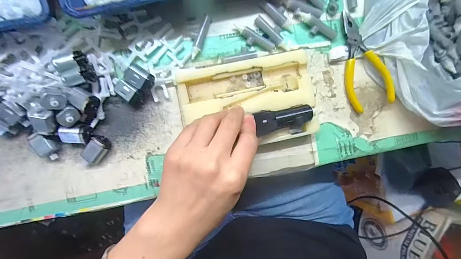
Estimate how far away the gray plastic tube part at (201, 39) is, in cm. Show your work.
Edge pixels: (208, 14), (192, 60)
True span across the view ~ 5.1 cm
Span in pixels = sqrt((208 - 192)**2 + (60 - 14)**2) = 49 px
Focal length ~ 240 px
Depth = focal length * true span / span in pixels = 240 * 5.1 / 49 = 25.0 cm
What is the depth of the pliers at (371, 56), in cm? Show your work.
Edge pixels: (343, 11), (361, 113)
True span across the view ~ 11.6 cm
Span in pixels = sqrt((361 - 343)**2 + (113 - 11)**2) = 104 px
Depth = focal length * true span / span in pixels = 240 * 11.6 / 104 = 26.8 cm
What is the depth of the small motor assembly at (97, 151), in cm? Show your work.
Edge pixels: (105, 137), (88, 164)
True span across the view ~ 3.3 cm
Span in pixels = sqrt((105 - 88)**2 + (164 - 137)**2) = 32 px
Depth = focal length * true span / span in pixels = 240 * 3.3 / 32 = 24.8 cm
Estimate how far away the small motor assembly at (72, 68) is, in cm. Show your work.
Edge pixels: (74, 50), (89, 83)
True span across the view ~ 3.5 cm
Span in pixels = sqrt((89 - 74)**2 + (83 - 50)**2) = 36 px
Depth = focal length * true span / span in pixels = 240 * 3.5 / 36 = 23.3 cm
